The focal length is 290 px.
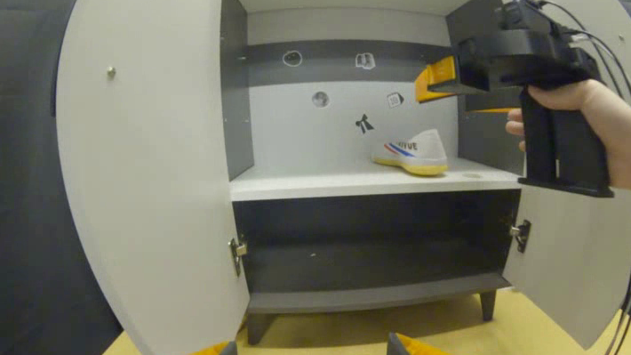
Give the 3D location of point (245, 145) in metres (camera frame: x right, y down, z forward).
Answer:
(-0.140, -0.075, 0.560)

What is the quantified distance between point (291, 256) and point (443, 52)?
0.669m

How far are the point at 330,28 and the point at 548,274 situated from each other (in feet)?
2.278

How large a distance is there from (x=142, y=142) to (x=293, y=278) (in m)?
0.382

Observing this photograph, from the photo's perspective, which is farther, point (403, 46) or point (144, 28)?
point (403, 46)

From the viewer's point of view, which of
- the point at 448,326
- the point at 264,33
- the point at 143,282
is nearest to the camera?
the point at 143,282

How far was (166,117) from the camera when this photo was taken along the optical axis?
23.1 centimetres

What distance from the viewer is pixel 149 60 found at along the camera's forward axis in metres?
0.193

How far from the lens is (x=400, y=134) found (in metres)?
0.638

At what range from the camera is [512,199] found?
40.9 cm

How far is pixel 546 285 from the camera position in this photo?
289 millimetres

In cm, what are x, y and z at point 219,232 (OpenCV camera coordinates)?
(-12.3, 7.9, 34.3)

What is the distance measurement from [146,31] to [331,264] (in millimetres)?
507

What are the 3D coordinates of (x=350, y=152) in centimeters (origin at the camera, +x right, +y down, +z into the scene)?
(7.9, -6.5, 63.6)

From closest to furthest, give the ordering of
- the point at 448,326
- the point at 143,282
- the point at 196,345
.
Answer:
the point at 143,282
the point at 196,345
the point at 448,326

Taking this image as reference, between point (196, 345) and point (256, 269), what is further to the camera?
point (256, 269)

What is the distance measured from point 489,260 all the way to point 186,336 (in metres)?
0.531

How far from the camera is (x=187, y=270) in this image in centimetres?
24.8

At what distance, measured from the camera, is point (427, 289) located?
404 millimetres

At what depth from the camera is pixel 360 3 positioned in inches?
21.79

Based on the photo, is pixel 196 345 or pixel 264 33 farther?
pixel 264 33

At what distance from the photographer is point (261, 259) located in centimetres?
55.6

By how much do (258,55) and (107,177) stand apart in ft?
1.739
